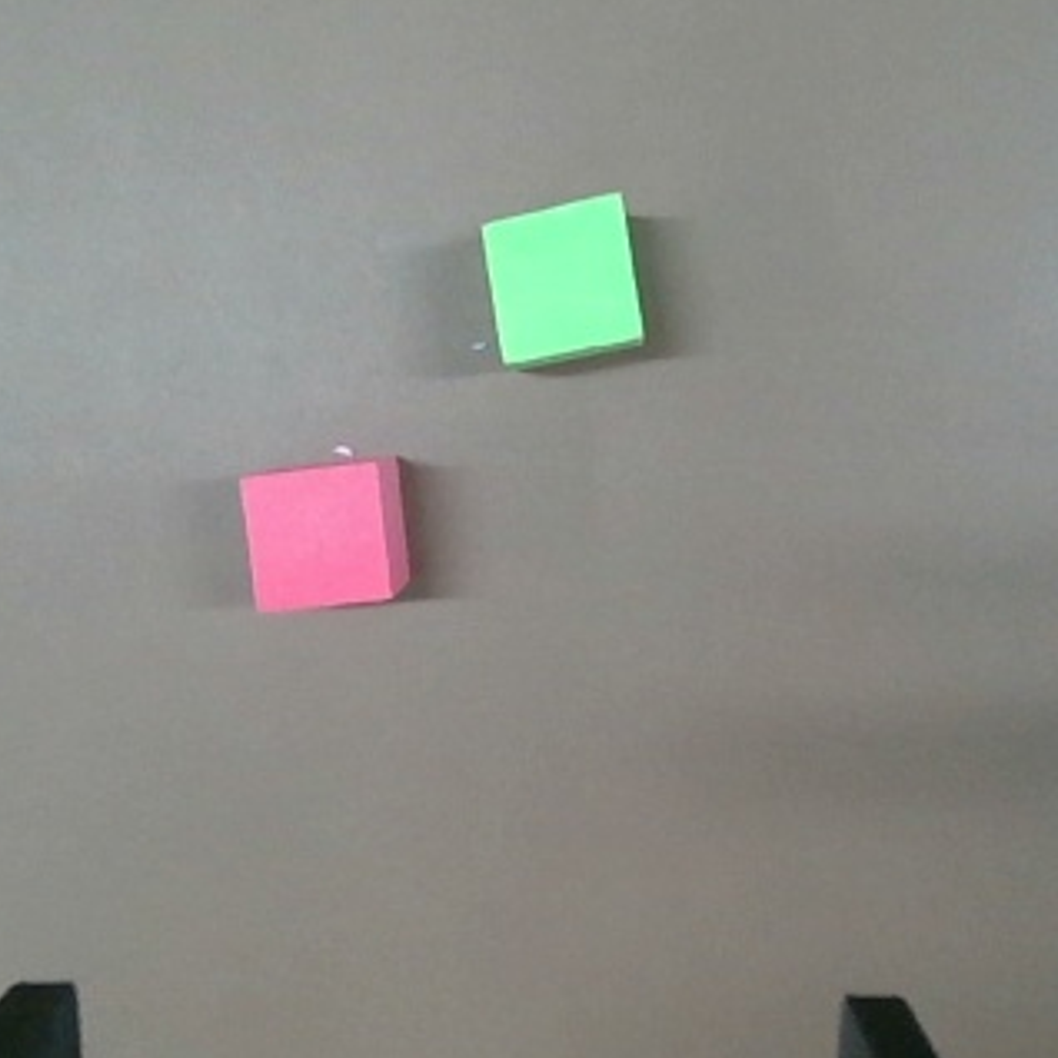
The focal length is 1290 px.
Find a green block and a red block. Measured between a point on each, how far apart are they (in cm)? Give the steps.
Green block: pixel (557, 261), depth ≈ 53.4 cm
Red block: pixel (321, 524), depth ≈ 55.5 cm
Offset across the image ≈ 14.8 cm
Depth offset = 55.5 − 53.4 = 2.1 cm
Straight-line distance = √(offset across the image² + depth offset²) = √(14.8² + 2.1²) = 14.9 cm
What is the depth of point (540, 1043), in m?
0.64
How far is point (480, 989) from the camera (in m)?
0.64
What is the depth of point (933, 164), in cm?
58.0
